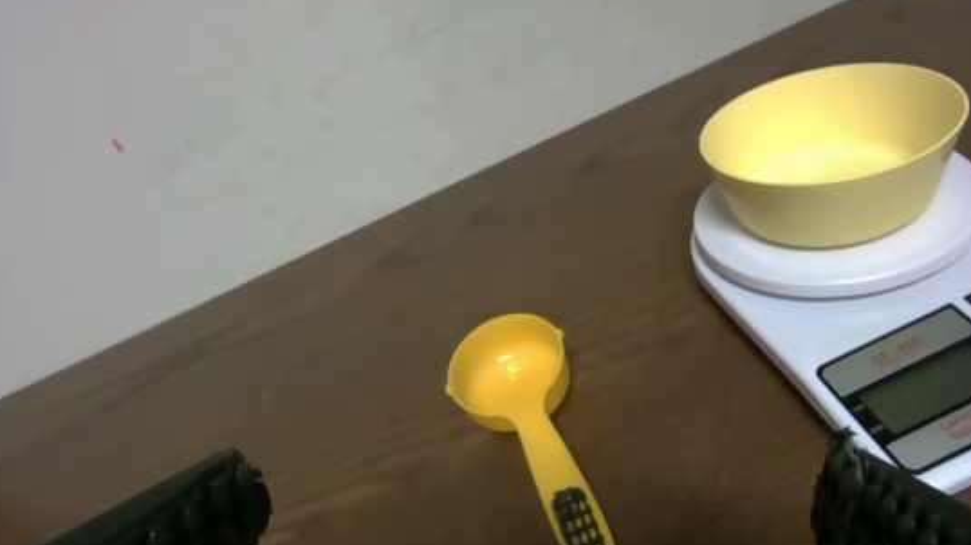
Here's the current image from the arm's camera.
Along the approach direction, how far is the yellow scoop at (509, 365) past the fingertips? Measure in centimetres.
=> 19.7 centimetres
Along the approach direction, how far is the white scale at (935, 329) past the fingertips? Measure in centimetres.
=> 14.0 centimetres
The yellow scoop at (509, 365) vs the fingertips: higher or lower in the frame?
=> Higher
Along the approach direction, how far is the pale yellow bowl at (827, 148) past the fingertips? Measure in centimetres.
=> 24.7 centimetres
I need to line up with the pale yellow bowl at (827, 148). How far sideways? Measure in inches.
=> Right by 6.2 inches
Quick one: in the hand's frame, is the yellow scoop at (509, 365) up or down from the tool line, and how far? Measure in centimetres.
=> Down by 11.3 centimetres
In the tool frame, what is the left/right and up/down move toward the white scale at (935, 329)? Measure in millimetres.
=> Right by 166 millimetres / down by 55 millimetres
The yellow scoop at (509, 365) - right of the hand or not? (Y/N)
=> N
